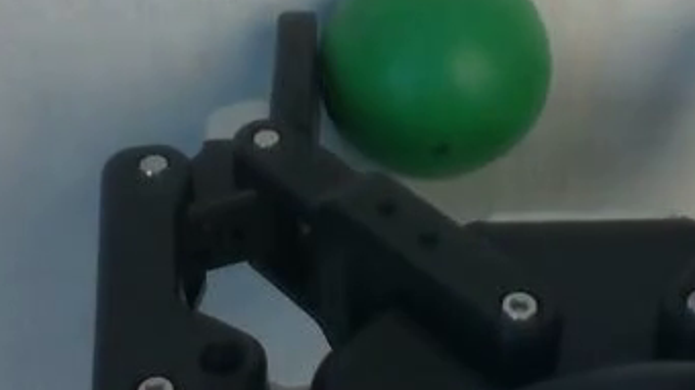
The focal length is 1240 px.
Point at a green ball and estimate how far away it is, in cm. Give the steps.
Location: (434, 43)
Edges: (323, 65), (550, 65)
Apparent span = 550 − 323 = 227 px
Real span ≈ 4.1 cm
Distance from the camera = focal length × real span ÷ apparent span = 1240 × 4.1 ÷ 227 = 22.4 cm
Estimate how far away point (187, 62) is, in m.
0.255
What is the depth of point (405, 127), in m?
0.217
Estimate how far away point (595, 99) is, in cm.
27.0
